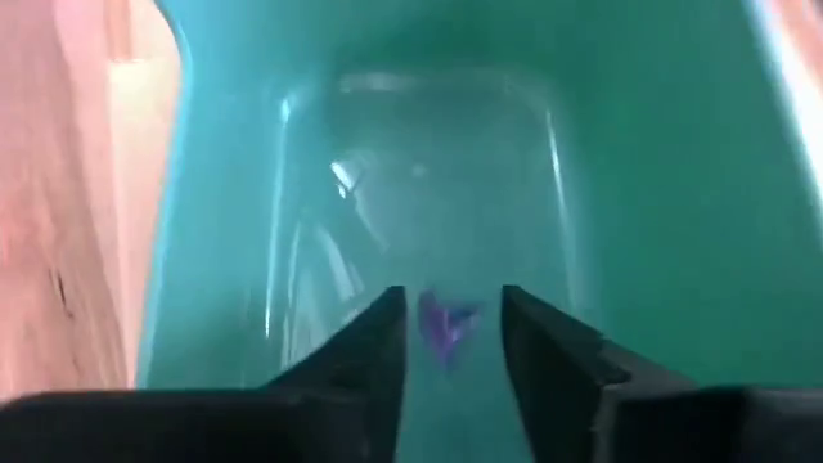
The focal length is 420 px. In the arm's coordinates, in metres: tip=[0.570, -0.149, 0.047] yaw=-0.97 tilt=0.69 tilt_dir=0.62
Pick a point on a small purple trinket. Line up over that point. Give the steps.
Small purple trinket: pixel (445, 327)
Spot straight below the gripper: (450, 320)
Offset right in the picture ≈ -0.002 m
Offset up in the picture ≈ -0.002 m
Picture right, in the arm's axes = (cos(yaw), sin(yaw)) = (cos(-0.97), sin(-0.97)) = (0.565, -0.825)
Picture up, in the arm's axes = (-sin(yaw), cos(yaw)) = (0.825, 0.565)
Move = offset right * picture right + offset up * picture up = -0.002 * (0.565, -0.825) + (-0.002) * (0.825, 0.565) = (-0.003, 0.001) m
New position = tip + move = (0.570, -0.149) + (-0.003, 0.001) = (0.567, -0.148) m
Length of the move = sqrt((-0.003)^2 + 0.001^2) = 0.003 m
Lined up before the move (within 0.02 m)? 0.003 < 0.02, so yes
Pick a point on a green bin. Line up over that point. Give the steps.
Green bin: pixel (643, 153)
Spot straight below the gripper: (450, 320)
Offset right in the picture ≈ 0.060 m
Offset up in the picture ≈ 0.049 m
Picture right, in the arm's axes = (cos(yaw), sin(yaw)) = (cos(-0.97), sin(-0.97)) = (0.565, -0.825)
Picture up, in the arm's axes = (-sin(yaw), cos(yaw)) = (0.825, 0.565)
Move = offset right * picture right + offset up * picture up = 0.060 * (0.565, -0.825) + 0.049 * (0.825, 0.565) = (0.074, -0.022) m
New position = tip + move = (0.570, -0.149) + (0.074, -0.022) = (0.644, -0.171) m
Length of the move = sqrt(0.074^2 + (-0.022)^2) = 0.077 m
Lined up before the move (within 0.02 m)? 0.077 >= 0.02, so no
